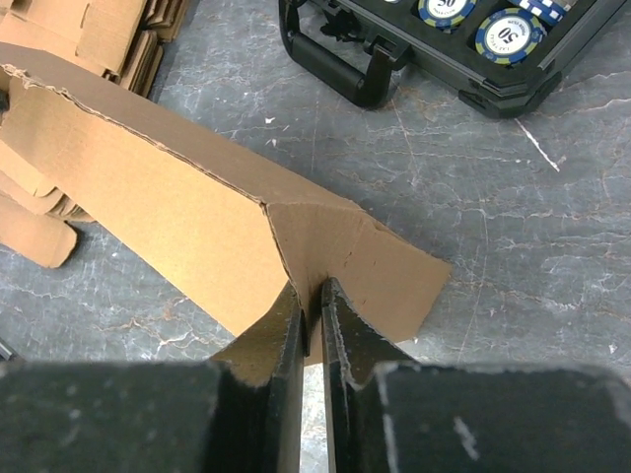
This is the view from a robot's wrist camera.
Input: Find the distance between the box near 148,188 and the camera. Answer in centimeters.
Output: Roughly 19.4 cm from the viewpoint.
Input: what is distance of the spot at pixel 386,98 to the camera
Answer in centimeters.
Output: The camera is 36.5 cm from the spot at pixel 386,98.
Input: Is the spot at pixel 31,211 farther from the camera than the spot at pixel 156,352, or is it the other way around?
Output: Probably the spot at pixel 31,211.
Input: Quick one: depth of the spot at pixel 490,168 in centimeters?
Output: 31.7 cm, roughly.
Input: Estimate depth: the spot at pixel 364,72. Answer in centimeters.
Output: Somewhere near 36.9 cm.
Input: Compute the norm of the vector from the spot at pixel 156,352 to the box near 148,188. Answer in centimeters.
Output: Roughly 27.1 cm.
